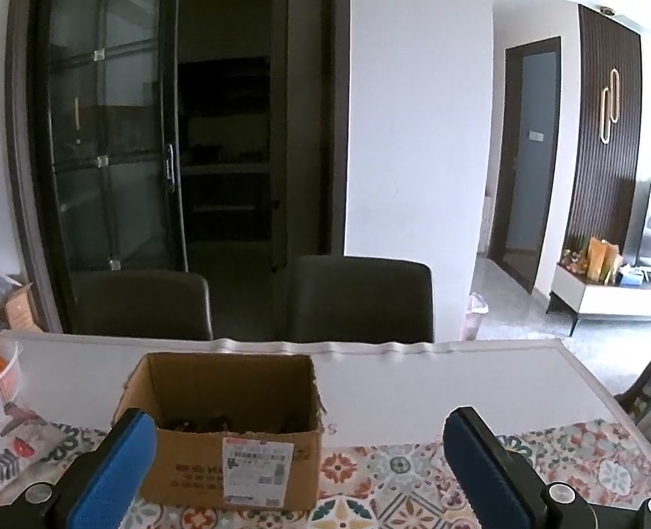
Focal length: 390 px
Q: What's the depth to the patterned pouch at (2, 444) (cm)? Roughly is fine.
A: Around 38 centimeters
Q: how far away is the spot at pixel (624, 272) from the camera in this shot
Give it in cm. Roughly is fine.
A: Around 224 centimeters
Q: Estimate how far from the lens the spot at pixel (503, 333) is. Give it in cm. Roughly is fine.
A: Around 235 centimeters
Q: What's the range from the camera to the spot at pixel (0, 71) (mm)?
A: Around 1211 millimeters
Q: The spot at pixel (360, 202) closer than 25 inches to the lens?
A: No
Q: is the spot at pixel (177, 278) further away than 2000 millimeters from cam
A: No
